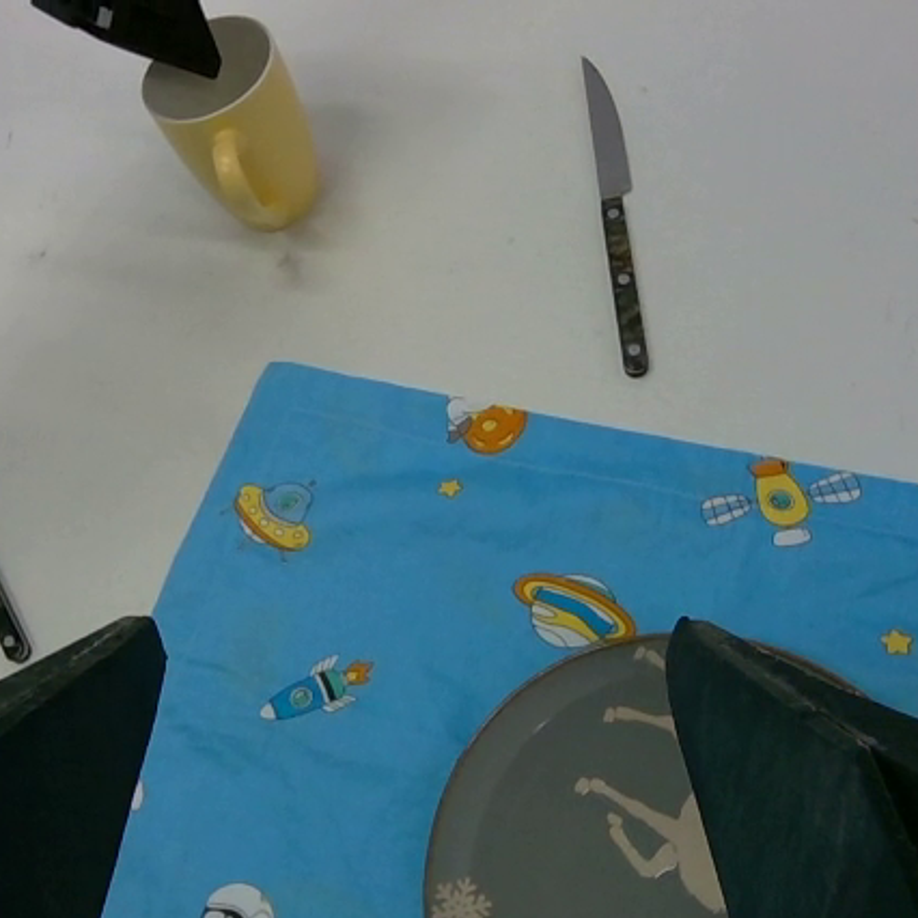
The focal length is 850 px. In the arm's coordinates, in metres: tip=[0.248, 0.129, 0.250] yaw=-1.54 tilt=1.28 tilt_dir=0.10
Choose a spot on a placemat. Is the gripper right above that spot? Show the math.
Placemat: at (399, 550)
Going straight down, the gripper lands at: (551, 780)
Offset right in the picture: about -0.069 m
Offset up in the picture: about 0.115 m
Picture right, in the arm's axes = (cos(yaw), sin(yaw)) = (cos(-1.54), sin(-1.54)) = (0.031, -1.000)
Picture up, in the arm's axes = (-sin(yaw), cos(yaw)) = (1.000, 0.031)
Move = offset right * picture right + offset up * picture up = -0.069 * (0.031, -1.000) + 0.115 * (1.000, 0.031) = (0.113, 0.073) m
Goal = tip + move = (0.248, 0.129) + (0.113, 0.073) = (0.361, 0.202) m
Length of the move = sqrt(0.113^2 + 0.073^2) = 0.135 m
Lined up (within 0.02 m)? 0.135 >= 0.02, so no
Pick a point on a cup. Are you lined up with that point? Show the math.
Cup: at (235, 128)
Going straight down, the gripper lands at: (551, 780)
Offset right in the picture: about -0.136 m
Offset up in the picture: about 0.329 m
Picture right, in the arm's axes = (cos(yaw), sin(yaw)) = (cos(-1.54), sin(-1.54)) = (0.031, -1.000)
Picture up, in the arm's axes = (-sin(yaw), cos(yaw)) = (1.000, 0.031)
Move = offset right * picture right + offset up * picture up = -0.136 * (0.031, -1.000) + 0.329 * (1.000, 0.031) = (0.325, 0.146) m
Goal = tip + move = (0.248, 0.129) + (0.325, 0.146) = (0.573, 0.275) m
Length of the move = sqrt(0.325^2 + 0.146^2) = 0.356 m
Lined up (within 0.02 m)? 0.356 >= 0.02, so no
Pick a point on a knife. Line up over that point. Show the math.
Knife: at (610, 145)
Going straight down, the gripper lands at: (551, 780)
Offset right in the picture: about 0.060 m
Offset up in the picture: about 0.358 m
Picture right, in the arm's axes = (cos(yaw), sin(yaw)) = (cos(-1.54), sin(-1.54)) = (0.031, -1.000)
Picture up, in the arm's axes = (-sin(yaw), cos(yaw)) = (1.000, 0.031)
Move = offset right * picture right + offset up * picture up = 0.060 * (0.031, -1.000) + 0.358 * (1.000, 0.031) = (0.360, -0.049) m
Goal = tip + move = (0.248, 0.129) + (0.360, -0.049) = (0.608, 0.080) m
Length of the move = sqrt(0.360^2 + (-0.049)^2) = 0.363 m
Lined up before moving (within 0.02 m)? 0.363 >= 0.02, so no
